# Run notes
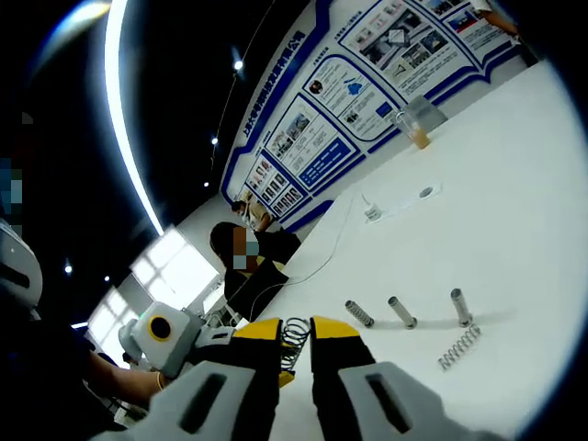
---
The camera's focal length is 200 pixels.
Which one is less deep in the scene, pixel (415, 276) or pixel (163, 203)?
pixel (415, 276)
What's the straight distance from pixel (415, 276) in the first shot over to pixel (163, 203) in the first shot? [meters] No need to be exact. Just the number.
4.7
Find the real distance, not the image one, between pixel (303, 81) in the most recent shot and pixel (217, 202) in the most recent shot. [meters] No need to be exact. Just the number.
4.0
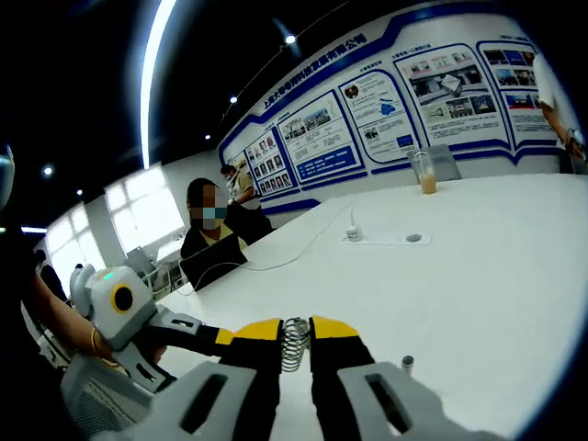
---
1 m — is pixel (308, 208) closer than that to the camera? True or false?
false
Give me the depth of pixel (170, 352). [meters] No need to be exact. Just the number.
0.3
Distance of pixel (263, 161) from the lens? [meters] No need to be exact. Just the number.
3.4
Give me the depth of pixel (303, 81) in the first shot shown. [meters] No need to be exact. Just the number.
1.8
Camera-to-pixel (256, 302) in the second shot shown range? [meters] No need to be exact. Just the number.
0.4
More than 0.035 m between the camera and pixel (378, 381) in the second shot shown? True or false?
true
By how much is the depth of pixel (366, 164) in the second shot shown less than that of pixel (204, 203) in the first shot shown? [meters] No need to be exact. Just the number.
2.6
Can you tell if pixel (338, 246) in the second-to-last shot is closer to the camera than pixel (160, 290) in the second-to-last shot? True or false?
true
